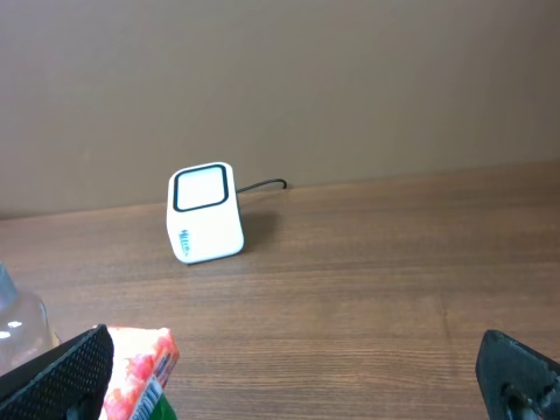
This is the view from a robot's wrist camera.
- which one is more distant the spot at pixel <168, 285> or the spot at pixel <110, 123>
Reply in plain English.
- Between the spot at pixel <110, 123> and the spot at pixel <168, 285>, the one that lies farther from the camera is the spot at pixel <110, 123>.
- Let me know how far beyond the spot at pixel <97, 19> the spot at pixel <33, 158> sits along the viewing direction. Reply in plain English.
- The spot at pixel <33, 158> sits deeper in the scene than the spot at pixel <97, 19>, by 0.125 m.
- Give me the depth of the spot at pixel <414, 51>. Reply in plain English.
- In camera coordinates, the spot at pixel <414, 51> has a depth of 0.514 m.
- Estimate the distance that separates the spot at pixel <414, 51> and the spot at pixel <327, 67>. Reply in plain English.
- The distance from the spot at pixel <414, 51> to the spot at pixel <327, 67> is 0.122 m.
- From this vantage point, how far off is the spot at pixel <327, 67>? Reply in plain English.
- The distance between the lens and the spot at pixel <327, 67> is 0.541 m.
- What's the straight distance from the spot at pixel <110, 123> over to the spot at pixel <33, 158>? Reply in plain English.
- The spot at pixel <110, 123> and the spot at pixel <33, 158> sit about 0.172 m from each other.
